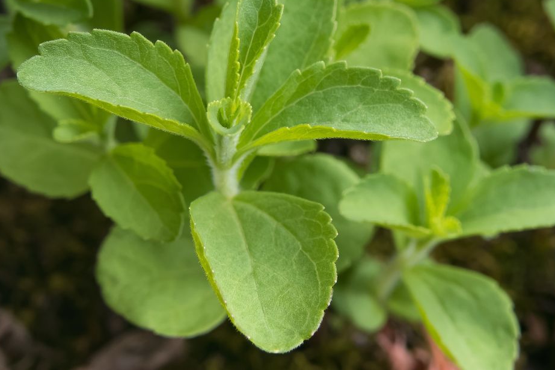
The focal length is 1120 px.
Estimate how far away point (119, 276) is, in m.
0.224
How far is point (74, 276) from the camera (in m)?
0.282
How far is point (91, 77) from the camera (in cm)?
18.3
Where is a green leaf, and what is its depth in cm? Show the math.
Position in the image: (123, 80)
Endpoints: (27, 61), (204, 105)
Size in the image = sqrt((204 - 27)^2 + (105 - 61)^2) = 182 px
Physical size: about 3.0 cm
Depth = focal length * physical size / size in the image = 1120 * 3.0 / 182 = 18.5 cm
